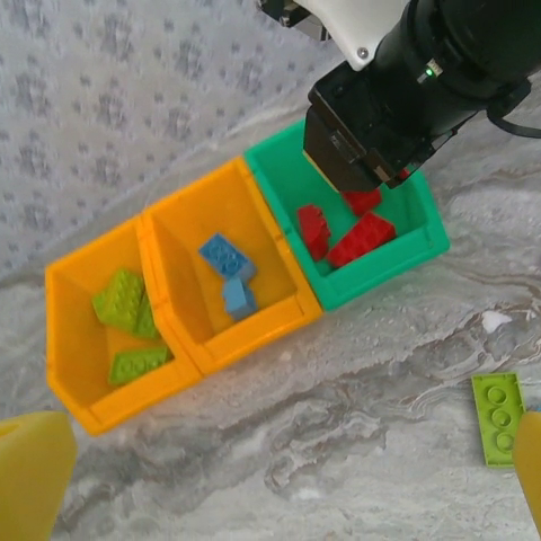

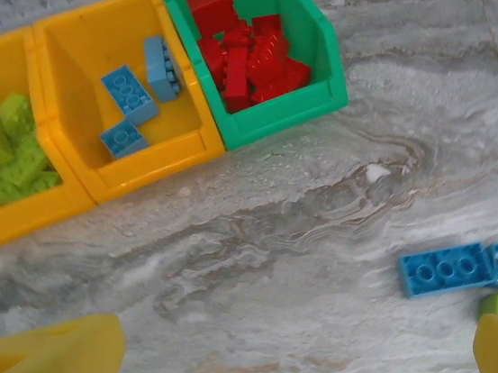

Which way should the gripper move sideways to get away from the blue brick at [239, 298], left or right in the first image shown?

right

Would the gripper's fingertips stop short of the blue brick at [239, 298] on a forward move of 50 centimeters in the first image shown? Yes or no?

no

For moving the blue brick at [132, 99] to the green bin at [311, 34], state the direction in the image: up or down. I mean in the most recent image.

up

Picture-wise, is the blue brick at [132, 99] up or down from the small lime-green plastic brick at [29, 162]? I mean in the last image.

up

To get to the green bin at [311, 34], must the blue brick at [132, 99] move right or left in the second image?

right

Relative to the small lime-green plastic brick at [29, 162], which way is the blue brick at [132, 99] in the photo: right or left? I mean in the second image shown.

right

